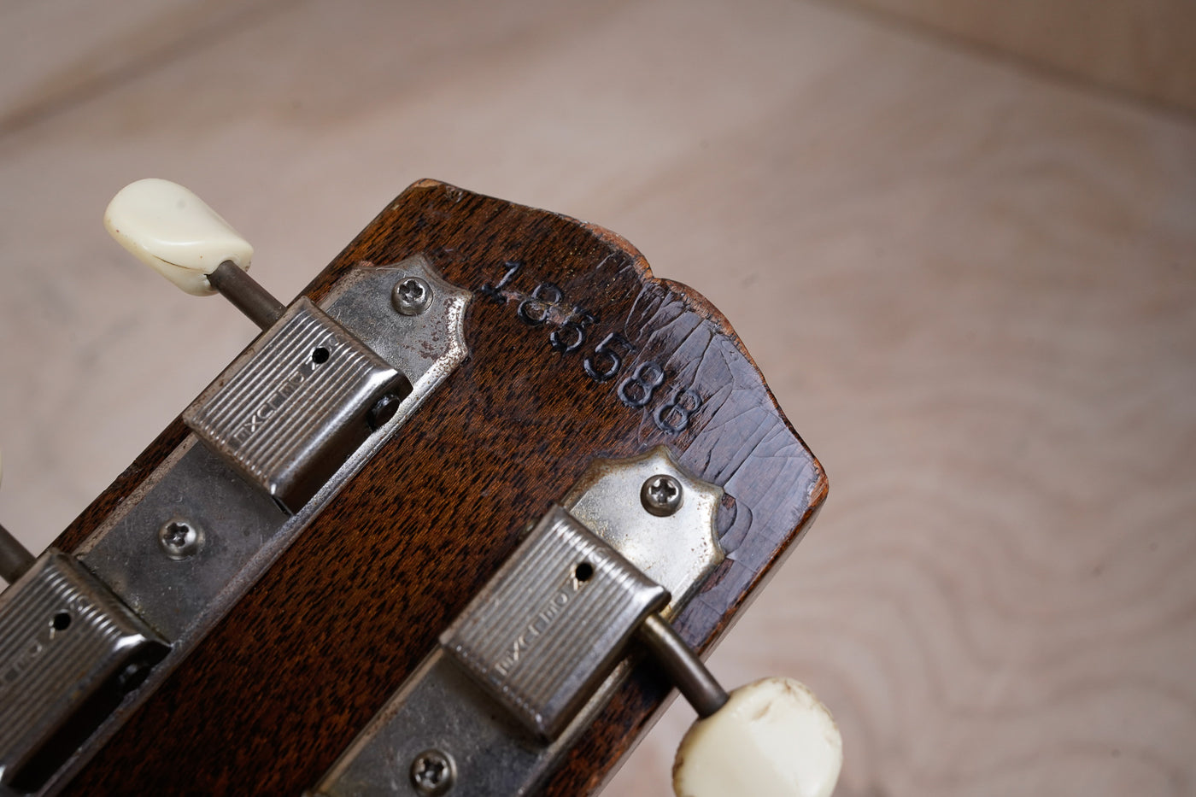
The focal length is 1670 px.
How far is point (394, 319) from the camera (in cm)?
18.6
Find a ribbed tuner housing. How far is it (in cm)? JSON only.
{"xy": [553, 621], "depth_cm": 16.7}
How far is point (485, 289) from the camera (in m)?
0.190
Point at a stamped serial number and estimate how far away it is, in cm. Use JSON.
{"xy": [603, 352], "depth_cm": 18.7}
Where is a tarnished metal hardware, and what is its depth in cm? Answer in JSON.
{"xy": [486, 699], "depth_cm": 16.9}
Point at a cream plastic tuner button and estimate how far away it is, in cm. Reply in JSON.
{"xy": [175, 233], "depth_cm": 18.8}
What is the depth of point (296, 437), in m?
0.174
